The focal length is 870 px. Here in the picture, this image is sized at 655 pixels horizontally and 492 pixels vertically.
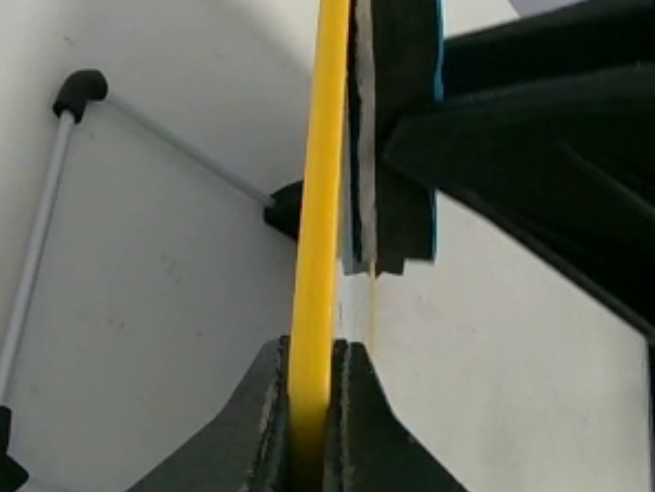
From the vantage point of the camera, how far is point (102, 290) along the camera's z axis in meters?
0.299

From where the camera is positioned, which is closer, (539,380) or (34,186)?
(34,186)

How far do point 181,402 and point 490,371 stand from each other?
0.767ft

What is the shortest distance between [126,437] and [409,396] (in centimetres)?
17.0

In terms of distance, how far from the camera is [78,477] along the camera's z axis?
0.264m

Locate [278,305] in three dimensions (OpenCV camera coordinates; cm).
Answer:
(-2.0, 2.5, 37.0)

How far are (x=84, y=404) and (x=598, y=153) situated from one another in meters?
0.178

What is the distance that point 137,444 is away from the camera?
286 millimetres

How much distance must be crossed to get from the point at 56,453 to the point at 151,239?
3.65 inches

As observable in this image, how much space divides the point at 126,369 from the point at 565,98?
17.9 cm

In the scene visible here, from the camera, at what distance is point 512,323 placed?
0.538 meters

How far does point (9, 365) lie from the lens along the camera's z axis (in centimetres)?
26.0

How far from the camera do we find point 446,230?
51.3 centimetres

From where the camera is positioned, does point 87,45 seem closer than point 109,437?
No

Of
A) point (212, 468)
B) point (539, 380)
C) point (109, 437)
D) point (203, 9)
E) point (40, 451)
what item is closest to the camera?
point (212, 468)

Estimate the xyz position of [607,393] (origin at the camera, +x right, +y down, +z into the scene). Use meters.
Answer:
(0.203, 0.107, 0.620)

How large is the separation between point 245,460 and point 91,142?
248mm

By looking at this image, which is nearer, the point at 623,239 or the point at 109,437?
the point at 623,239

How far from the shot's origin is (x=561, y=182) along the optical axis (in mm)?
188

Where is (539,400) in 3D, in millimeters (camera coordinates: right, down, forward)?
(130, 95, 526)

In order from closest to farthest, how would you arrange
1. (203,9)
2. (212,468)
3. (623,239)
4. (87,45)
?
(212,468) < (623,239) < (87,45) < (203,9)

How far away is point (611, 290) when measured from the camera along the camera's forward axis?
0.646 ft

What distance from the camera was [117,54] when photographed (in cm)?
35.1
